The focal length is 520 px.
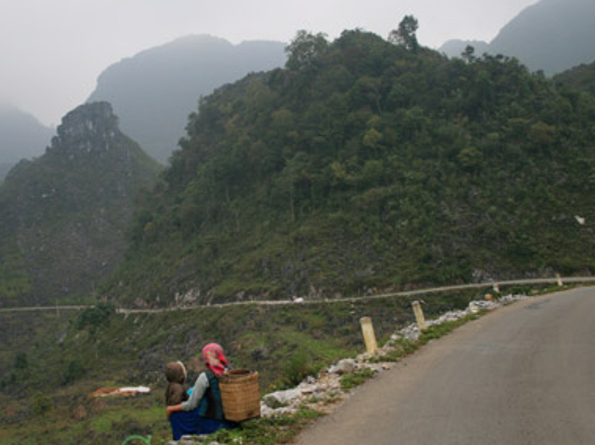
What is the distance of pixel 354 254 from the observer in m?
42.9

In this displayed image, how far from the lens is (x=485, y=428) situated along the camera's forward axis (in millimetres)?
6680

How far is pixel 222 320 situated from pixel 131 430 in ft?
57.8

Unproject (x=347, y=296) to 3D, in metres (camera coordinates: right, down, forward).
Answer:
(3.59, 5.56, 38.83)

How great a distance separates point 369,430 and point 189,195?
59.3 metres

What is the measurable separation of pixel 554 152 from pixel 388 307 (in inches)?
896

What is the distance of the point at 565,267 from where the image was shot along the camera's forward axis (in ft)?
119

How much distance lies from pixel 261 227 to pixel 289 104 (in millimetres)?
20164

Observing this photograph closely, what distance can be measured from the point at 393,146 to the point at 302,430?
46.5m

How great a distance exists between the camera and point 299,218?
50.1 m

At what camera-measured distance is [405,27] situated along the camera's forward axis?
223 feet

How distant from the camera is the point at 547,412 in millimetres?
7246

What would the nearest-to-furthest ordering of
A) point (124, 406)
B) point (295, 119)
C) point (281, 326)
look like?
point (124, 406) → point (281, 326) → point (295, 119)

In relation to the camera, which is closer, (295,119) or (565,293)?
(565,293)

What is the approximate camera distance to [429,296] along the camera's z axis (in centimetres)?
3546

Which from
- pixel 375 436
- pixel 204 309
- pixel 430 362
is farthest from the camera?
pixel 204 309

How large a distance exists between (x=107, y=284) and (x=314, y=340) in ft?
141

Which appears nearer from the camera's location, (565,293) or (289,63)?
(565,293)

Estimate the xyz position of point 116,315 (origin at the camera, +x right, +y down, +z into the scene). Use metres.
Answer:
(-19.43, 10.00, 53.10)

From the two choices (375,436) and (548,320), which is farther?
(548,320)

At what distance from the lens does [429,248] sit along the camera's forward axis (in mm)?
40396

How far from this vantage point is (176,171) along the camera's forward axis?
75.8m

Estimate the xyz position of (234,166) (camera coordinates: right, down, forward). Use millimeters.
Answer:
(-7464, -6467, 59984)
